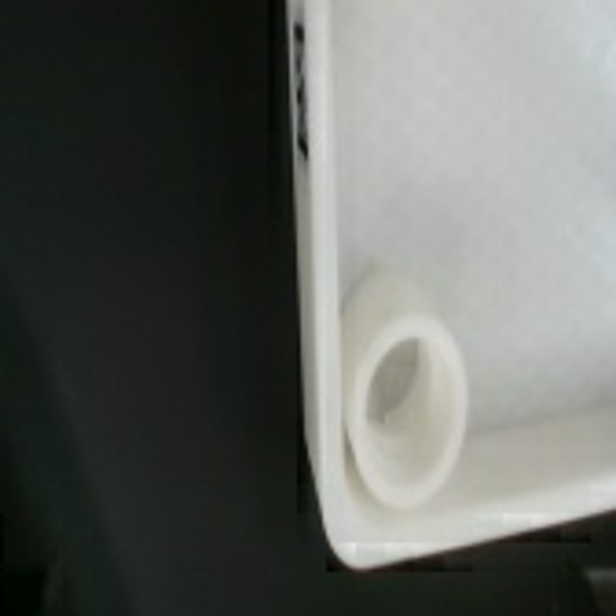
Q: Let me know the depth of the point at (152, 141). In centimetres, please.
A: 16.8 cm
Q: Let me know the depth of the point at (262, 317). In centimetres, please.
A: 18.3 cm
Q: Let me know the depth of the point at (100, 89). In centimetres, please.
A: 16.3 cm
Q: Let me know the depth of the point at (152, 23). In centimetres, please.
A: 16.2 cm
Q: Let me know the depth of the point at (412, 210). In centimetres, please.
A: 18.1 cm
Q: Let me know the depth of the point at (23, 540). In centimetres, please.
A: 18.2 cm
